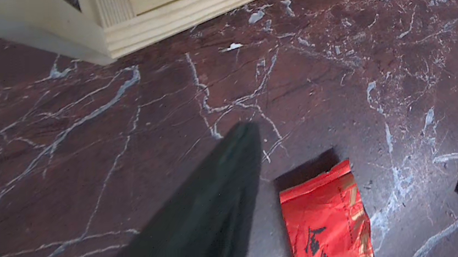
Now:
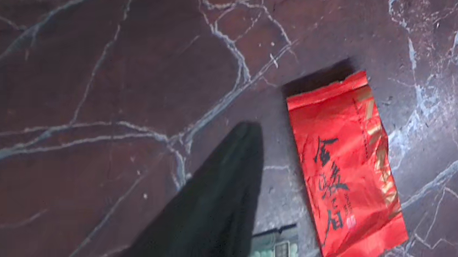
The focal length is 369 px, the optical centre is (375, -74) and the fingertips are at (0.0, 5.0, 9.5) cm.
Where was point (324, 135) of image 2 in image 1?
[313, 225]
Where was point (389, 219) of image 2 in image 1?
out of view
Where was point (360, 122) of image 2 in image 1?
[345, 209]
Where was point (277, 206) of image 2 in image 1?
out of view
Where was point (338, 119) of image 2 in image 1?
[326, 209]
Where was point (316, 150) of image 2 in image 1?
[307, 241]
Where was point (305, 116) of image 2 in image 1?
[296, 207]
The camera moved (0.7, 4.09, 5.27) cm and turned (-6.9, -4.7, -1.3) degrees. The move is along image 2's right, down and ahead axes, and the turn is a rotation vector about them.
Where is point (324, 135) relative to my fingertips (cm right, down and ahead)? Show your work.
Same point in image 1: (313, 225)
Lens distortion: small, but non-square pixels can throw off triangulation
Depth by eye ~ 23.3 cm
Right of the camera ~ -3.3 cm
Down from the camera ~ 12.4 cm
From the fingertips = (right, down, depth) - fingertips = (-3.3, 12.4, 23.3) - (0.0, 5.0, 9.5) = (-3.3, 7.4, 13.8) cm
Would the fingertips close on that exact spot? no
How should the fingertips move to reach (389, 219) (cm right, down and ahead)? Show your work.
Same point in image 1: out of view, so can't triangulate
Depth by eye ~ 23.8 cm
Right of the camera ~ 0.9 cm
Down from the camera ~ 17.7 cm
From the fingertips = (right, down, depth) - fingertips = (0.9, 17.7, 23.8) - (0.0, 5.0, 9.5) = (0.9, 12.7, 14.3) cm
Would the fingertips close on that exact spot? no
